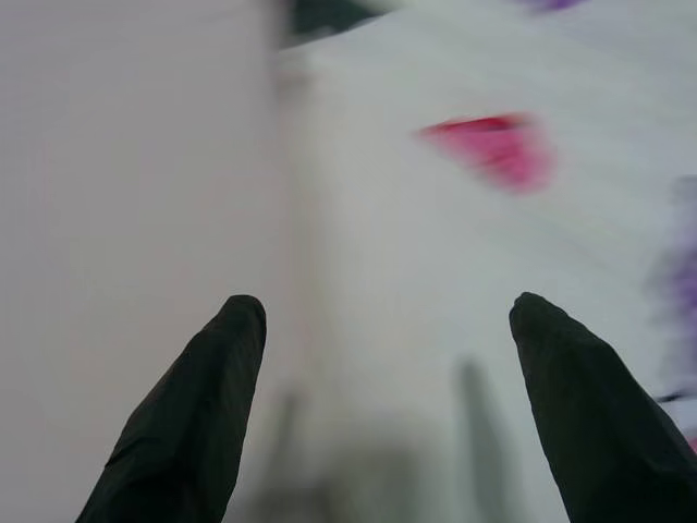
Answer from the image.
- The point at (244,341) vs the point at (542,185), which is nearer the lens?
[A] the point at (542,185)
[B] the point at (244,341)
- [B] the point at (244,341)
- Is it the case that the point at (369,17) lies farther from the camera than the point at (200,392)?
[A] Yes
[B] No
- [A] Yes
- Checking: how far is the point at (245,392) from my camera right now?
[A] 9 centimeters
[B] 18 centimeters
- [A] 9 centimeters
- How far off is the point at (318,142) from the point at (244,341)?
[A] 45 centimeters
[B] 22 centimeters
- [B] 22 centimeters
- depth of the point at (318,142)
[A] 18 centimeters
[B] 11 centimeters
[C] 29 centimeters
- [C] 29 centimeters
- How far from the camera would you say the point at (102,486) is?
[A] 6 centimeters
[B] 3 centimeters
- [A] 6 centimeters
